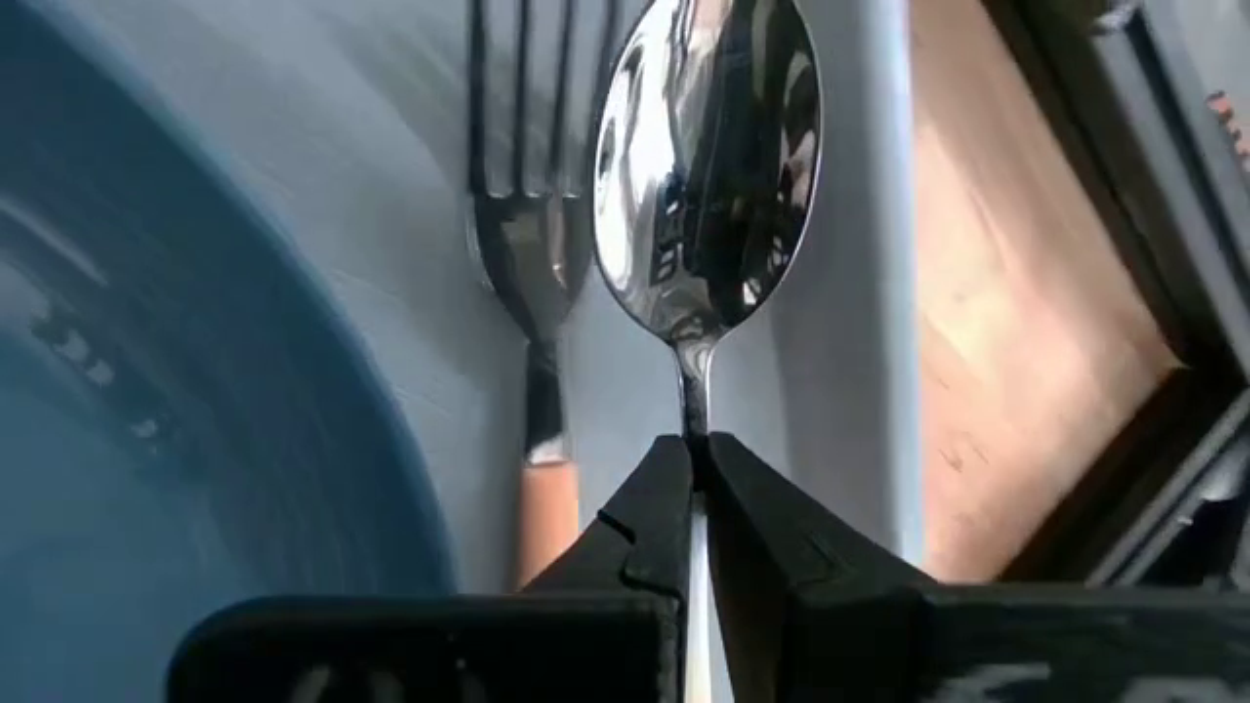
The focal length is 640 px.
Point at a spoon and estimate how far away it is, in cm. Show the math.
Position in the image: (706, 159)
Edges: (595, 214), (801, 232)
Size in the image = sqrt((801 - 595)^2 + (232 - 214)^2) = 207 px
Real size ≈ 3.4 cm
Distance = focal length * real size / size in the image = 640 * 3.4 / 207 = 10.5 cm
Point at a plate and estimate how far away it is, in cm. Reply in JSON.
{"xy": [176, 391], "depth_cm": 10.4}
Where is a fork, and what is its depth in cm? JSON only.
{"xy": [522, 196], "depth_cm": 11.7}
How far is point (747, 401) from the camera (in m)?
0.145
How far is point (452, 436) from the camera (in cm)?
12.6
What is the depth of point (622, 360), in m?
0.133
